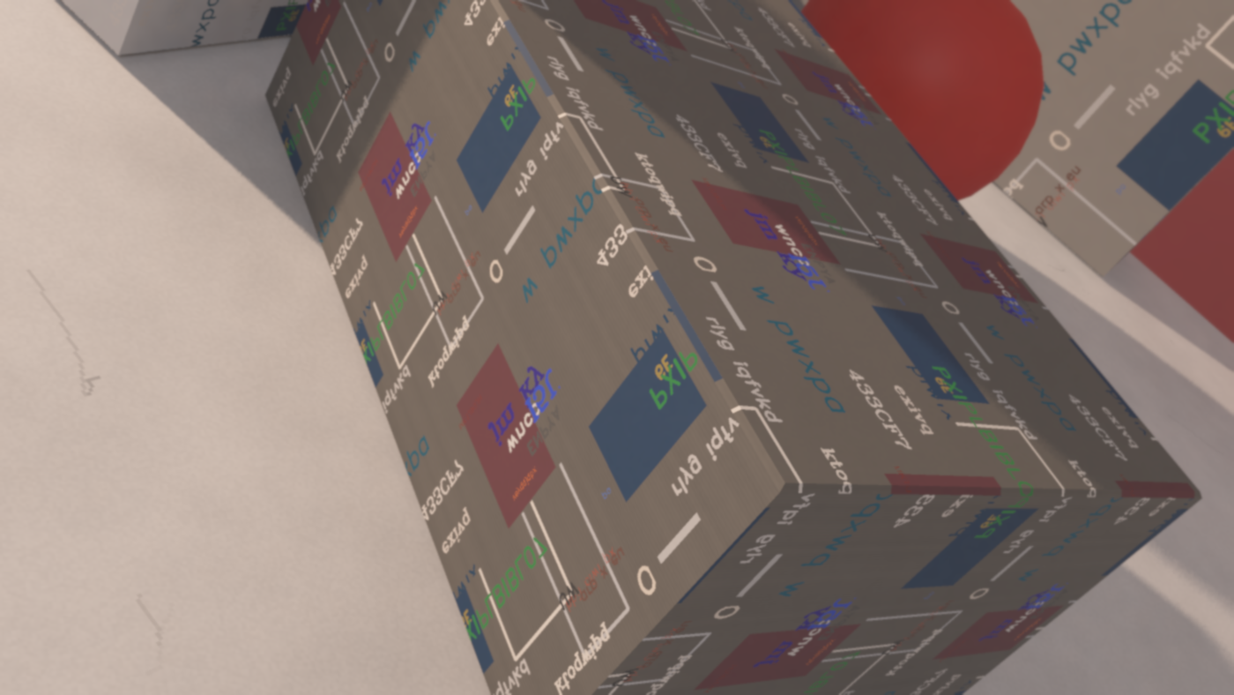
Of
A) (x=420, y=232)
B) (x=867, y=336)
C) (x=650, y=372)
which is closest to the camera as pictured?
(x=650, y=372)

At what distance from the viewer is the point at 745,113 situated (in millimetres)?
220

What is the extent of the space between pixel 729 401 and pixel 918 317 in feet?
0.196

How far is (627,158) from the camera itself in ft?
0.593

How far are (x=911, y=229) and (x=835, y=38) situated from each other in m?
0.161

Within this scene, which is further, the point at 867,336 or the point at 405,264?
the point at 405,264

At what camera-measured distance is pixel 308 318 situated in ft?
0.723

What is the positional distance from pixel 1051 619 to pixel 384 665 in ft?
0.405

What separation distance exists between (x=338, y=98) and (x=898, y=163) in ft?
0.362

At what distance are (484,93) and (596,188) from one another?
0.116 ft

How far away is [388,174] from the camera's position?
0.218 meters

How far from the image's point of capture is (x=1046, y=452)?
0.186 meters

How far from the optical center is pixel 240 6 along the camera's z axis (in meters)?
0.263

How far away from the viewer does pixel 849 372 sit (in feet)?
0.557

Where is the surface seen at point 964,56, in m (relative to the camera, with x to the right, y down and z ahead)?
(0.101, -0.084, 0.356)

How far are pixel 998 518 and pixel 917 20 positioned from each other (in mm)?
220

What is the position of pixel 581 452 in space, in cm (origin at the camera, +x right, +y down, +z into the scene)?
(-0.5, 1.4, 17.0)

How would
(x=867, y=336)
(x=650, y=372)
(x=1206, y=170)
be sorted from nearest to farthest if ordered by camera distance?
1. (x=650, y=372)
2. (x=867, y=336)
3. (x=1206, y=170)

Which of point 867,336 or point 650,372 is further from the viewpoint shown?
point 867,336

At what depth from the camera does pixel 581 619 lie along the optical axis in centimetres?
16.7

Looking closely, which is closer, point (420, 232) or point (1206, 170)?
point (420, 232)

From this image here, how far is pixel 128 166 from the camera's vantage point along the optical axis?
224 mm

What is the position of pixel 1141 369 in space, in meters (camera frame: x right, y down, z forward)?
(0.187, 0.008, 0.440)
